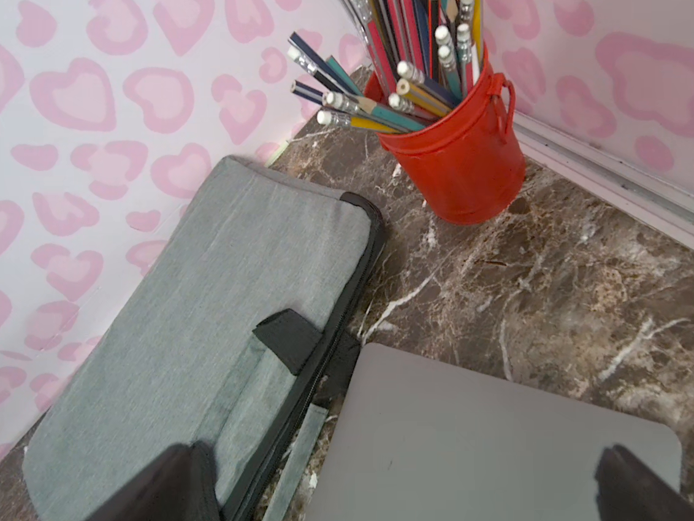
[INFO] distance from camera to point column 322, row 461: 13.2 inches
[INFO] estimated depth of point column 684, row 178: 11.4 inches
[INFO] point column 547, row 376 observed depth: 10.4 inches
